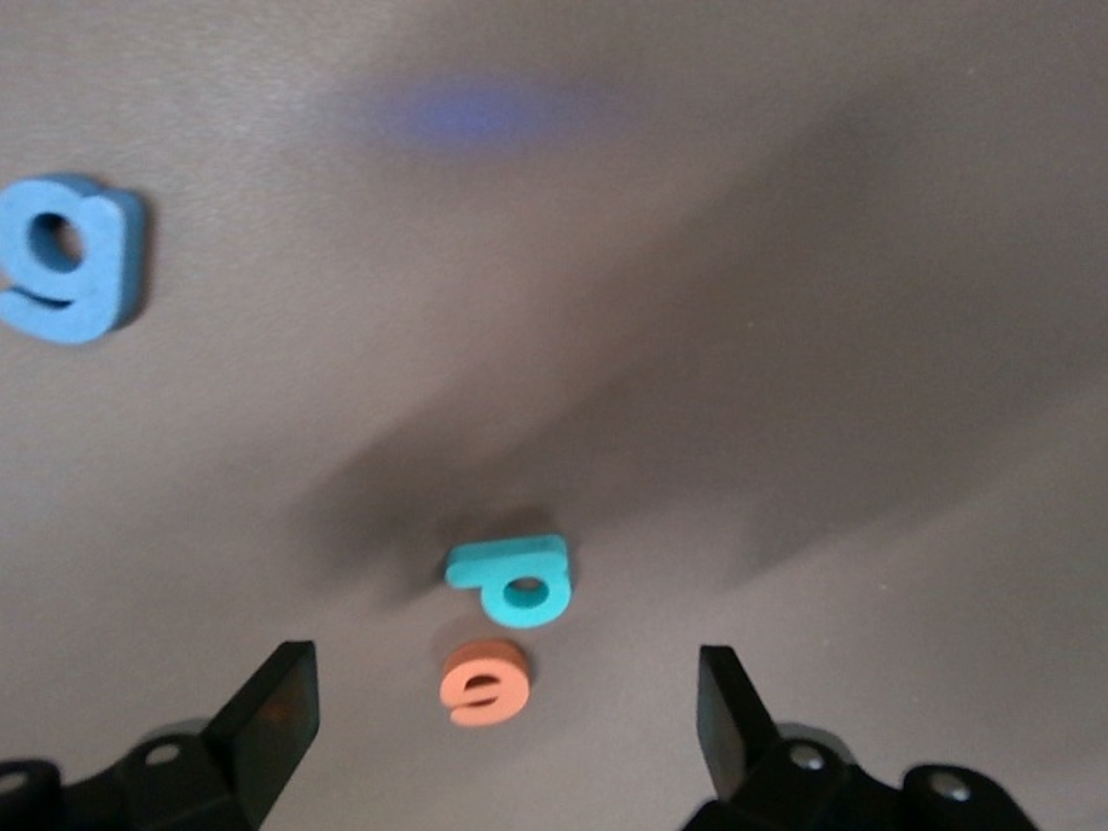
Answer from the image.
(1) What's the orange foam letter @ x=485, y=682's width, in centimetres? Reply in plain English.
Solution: About 2.4 cm, judging by the image.
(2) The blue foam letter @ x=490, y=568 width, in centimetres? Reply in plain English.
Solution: Roughly 2.6 cm.
